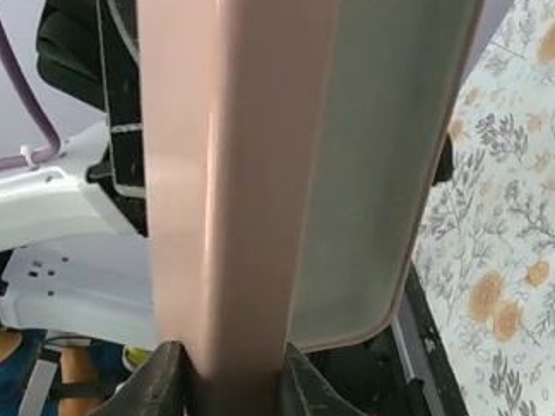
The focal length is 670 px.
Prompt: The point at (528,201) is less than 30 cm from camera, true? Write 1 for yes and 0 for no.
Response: 0

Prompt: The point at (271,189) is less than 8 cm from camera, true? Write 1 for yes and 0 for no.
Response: 0

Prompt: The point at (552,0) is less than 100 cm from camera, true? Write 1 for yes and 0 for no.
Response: 1

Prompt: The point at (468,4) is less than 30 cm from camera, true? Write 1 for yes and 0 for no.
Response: 1

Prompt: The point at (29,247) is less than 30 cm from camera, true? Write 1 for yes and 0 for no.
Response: 0

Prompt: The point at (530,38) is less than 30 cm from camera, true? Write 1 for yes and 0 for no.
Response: 0

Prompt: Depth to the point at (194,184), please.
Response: 11.2 cm

